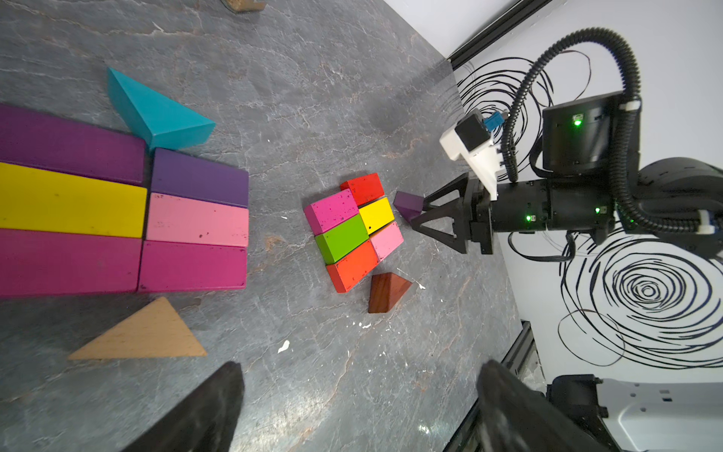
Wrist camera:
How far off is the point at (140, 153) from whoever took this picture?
About 15.8 cm
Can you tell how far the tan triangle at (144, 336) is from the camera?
About 13.0 cm
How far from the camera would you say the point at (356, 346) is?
About 26.0 cm
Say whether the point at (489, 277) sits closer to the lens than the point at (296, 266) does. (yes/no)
No
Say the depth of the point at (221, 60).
About 22.7 cm
